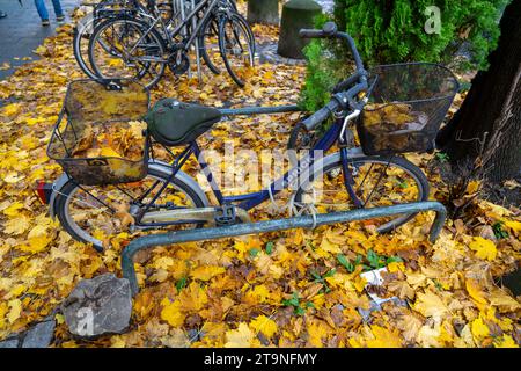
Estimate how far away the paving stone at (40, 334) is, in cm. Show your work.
Edge pixels: (21, 347), (55, 319)
Physical span: about 28.0 cm
Apparent span = sqrt((55 - 21)^2 + (347 - 319)^2) = 44 px
Focal length: about 350 px
Distance from the camera = focal length * physical span / apparent span = 350 * 28.0 / 44 = 222.7 cm
